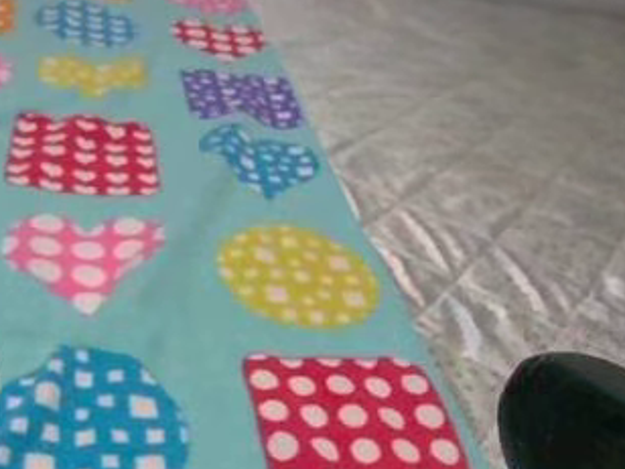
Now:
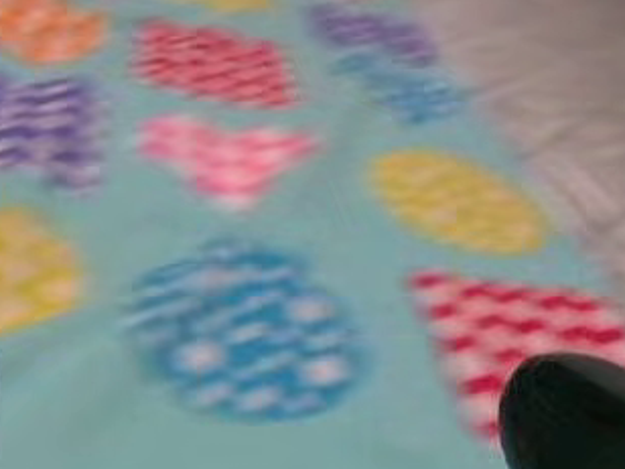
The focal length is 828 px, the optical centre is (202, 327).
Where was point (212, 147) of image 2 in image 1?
[71, 246]
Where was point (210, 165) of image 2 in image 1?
[67, 267]
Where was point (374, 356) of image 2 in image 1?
[197, 448]
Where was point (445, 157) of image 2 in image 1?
[294, 229]
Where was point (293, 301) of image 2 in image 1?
[128, 401]
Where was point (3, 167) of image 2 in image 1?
out of view
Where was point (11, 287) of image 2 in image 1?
out of view
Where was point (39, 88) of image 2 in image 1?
out of view
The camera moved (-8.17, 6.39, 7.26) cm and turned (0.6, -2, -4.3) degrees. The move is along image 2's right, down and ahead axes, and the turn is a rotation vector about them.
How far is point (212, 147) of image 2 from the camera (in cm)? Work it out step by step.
Match in image 1: (71, 246)
Lens distortion: small
With the camera's turn undone = (71, 246) rotated by (-0.6, 2, 4.3) degrees = (107, 247)
Parallax in x = 107 - 212 = -105 px
Pixels from centre = 107 - 202 = -95 px
Depth = (focal length · move right - pixels from centre · move ahead) / parallax = (828 · (-8.17) - (-95) · 7.26) / (-105) = (-6764.76 - (-689.7)) / (-105) = -6075.06 / (-105) = 57.9 cm
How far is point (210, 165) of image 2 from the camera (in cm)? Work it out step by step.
Match in image 1: (67, 267)
Lens distortion: small
With the camera's turn undone = (67, 267) rotated by (-0.6, 2, 4.3) degrees = (101, 267)
Parallax in x = 101 - 210 = -109 px
Pixels from centre = 101 - 202 = -101 px
Depth = (focal length · move right - pixels from centre · move ahead) / parallax = (828 · (-8.17) - (-101) · 7.26) / (-109) = (-6764.76 - (-733.26)) / (-109) = -6031.5 / (-109) = 55.3 cm
